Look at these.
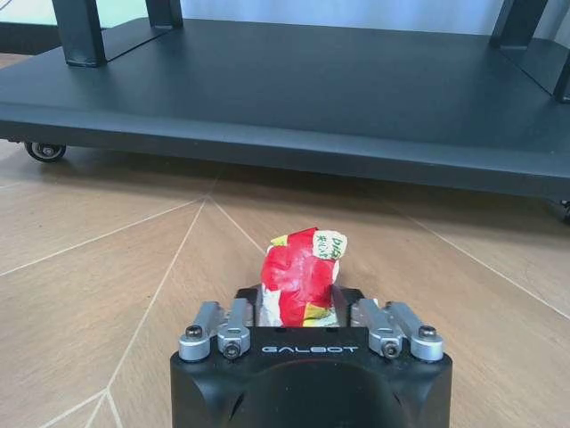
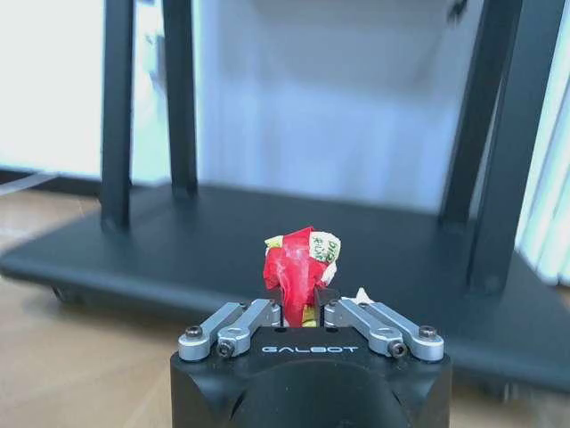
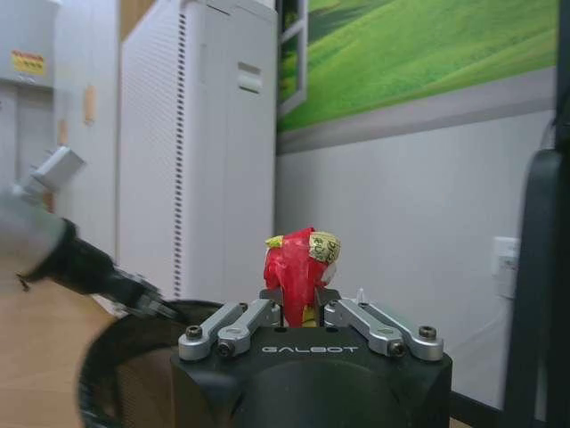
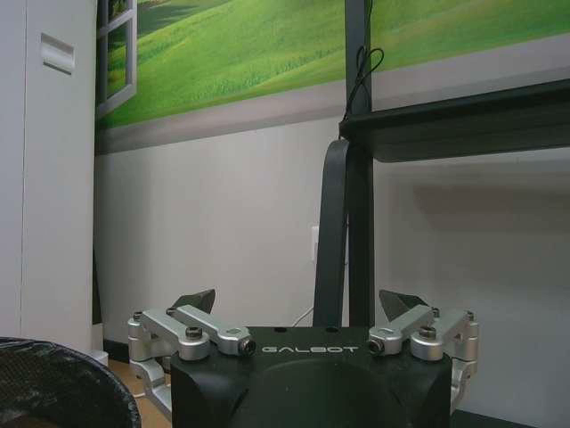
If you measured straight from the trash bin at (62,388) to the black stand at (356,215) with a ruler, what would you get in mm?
518 millimeters
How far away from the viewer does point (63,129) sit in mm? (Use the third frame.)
2052 millimeters
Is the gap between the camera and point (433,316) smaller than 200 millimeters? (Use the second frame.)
no
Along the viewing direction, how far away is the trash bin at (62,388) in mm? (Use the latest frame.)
331 millimeters
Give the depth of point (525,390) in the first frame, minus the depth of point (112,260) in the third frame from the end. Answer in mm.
-237 millimeters
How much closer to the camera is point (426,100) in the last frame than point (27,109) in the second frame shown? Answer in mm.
150 millimeters
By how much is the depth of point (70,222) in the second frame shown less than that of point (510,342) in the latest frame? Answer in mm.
108 millimeters
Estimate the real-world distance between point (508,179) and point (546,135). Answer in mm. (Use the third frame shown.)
106 millimeters
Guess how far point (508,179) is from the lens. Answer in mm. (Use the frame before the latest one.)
743 millimeters
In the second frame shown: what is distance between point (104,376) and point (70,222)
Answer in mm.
275 millimeters
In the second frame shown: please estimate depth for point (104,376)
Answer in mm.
381 millimeters
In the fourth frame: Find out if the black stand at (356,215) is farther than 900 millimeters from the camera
no
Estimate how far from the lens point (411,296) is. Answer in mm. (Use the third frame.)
922 millimeters
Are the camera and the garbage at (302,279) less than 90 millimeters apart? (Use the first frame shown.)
no
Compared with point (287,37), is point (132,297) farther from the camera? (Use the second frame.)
no
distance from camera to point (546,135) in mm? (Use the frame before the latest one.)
688 millimeters
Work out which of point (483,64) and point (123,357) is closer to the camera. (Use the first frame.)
point (123,357)
